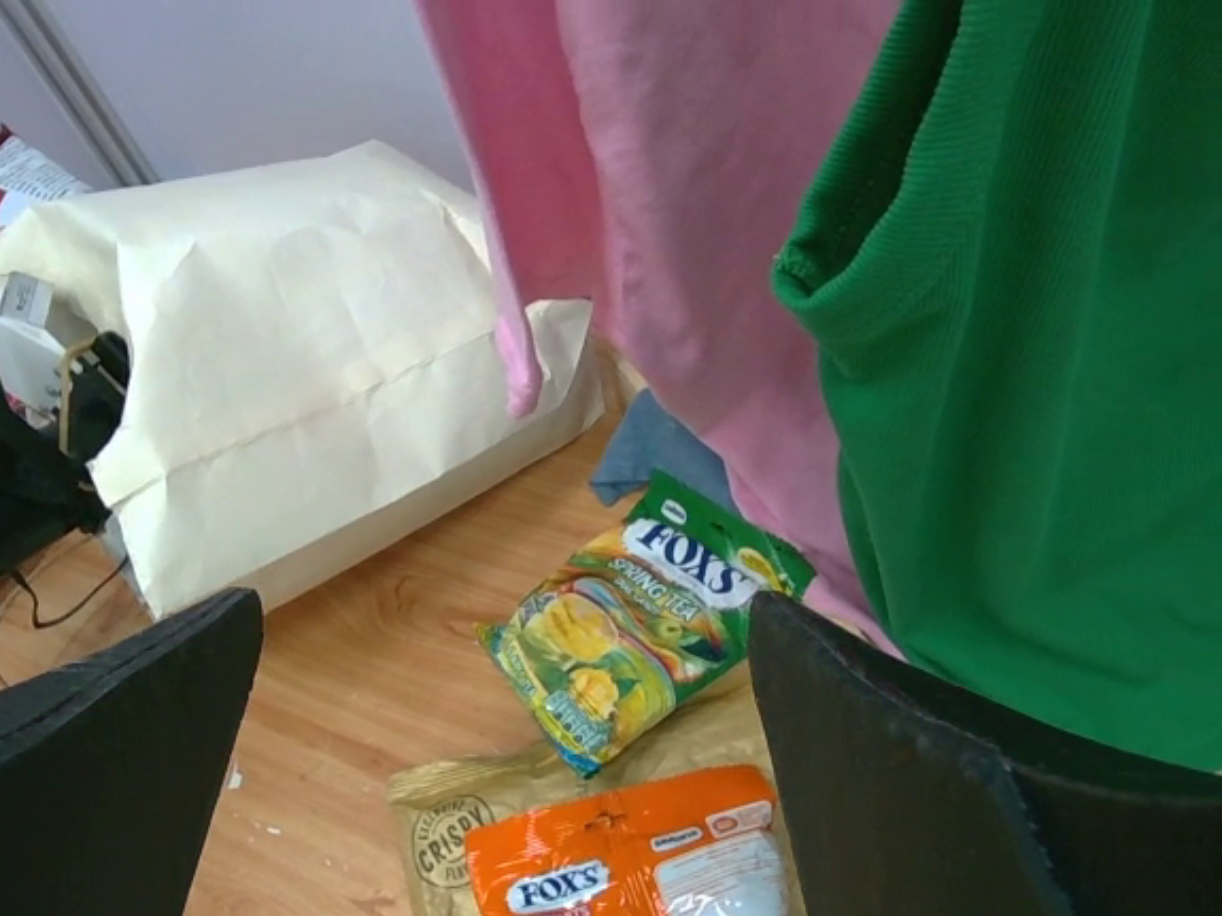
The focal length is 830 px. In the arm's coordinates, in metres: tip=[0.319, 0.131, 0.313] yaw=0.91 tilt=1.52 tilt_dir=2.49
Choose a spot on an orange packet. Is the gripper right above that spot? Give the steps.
Orange packet: at (634, 902)
Spot straight below the gripper: (629, 899)
Offset right in the picture ≈ 0.002 m
Offset up in the picture ≈ -0.001 m
Picture right, in the arm's axes = (cos(yaw), sin(yaw)) = (cos(0.91), sin(0.91)) = (0.614, 0.790)
Picture up, in the arm's axes = (-sin(yaw), cos(yaw)) = (-0.790, 0.614)
Move = offset right × picture right + offset up × picture up = 0.002 × (0.614, 0.790) + (-0.001) × (-0.790, 0.614) = (0.002, 0.001) m
Goal = tip + move = (0.319, 0.131) + (0.002, 0.001) = (0.321, 0.132) m
Distance to move = √(0.002² + 0.001²) = 0.002 m
Lined up (within 0.02 m)? 0.002 < 0.02, so yes
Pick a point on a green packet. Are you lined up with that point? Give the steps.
Green packet: at (638, 623)
Spot straight below the gripper: (629, 899)
Offset right in the picture ≈ 0.012 m
Offset up in the picture ≈ 0.132 m
Picture right, in the arm's axes = (cos(yaw), sin(yaw)) = (cos(0.91), sin(0.91)) = (0.614, 0.790)
Picture up, in the arm's axes = (-sin(yaw), cos(yaw)) = (-0.790, 0.614)
Move = offset right × picture right + offset up × picture up = 0.012 × (0.614, 0.790) + 0.132 × (-0.790, 0.614) = (-0.097, 0.091) m
Goal = tip + move = (0.319, 0.131) + (-0.097, 0.091) = (0.222, 0.222) m
Distance to move = √((-0.097)² + 0.091²) = 0.133 m
Lined up (within 0.02 m)? 0.133 ≥ 0.02, so no
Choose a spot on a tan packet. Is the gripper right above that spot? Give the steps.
Tan packet: at (440, 800)
Spot straight below the gripper: (629, 899)
Offset right in the picture ≈ -0.094 m
Offset up in the picture ≈ 0.056 m
Picture right, in the arm's axes = (cos(yaw), sin(yaw)) = (cos(0.91), sin(0.91)) = (0.614, 0.790)
Picture up, in the arm's axes = (-sin(yaw), cos(yaw)) = (-0.790, 0.614)
Move = offset right × picture right + offset up × picture up = -0.094 × (0.614, 0.790) + 0.056 × (-0.790, 0.614) = (-0.102, -0.040) m
Goal = tip + move = (0.319, 0.131) + (-0.102, -0.040) = (0.217, 0.091) m
Distance to move = √((-0.102)² + (-0.040)²) = 0.110 m
Lined up (within 0.02 m)? 0.110 ≥ 0.02, so no
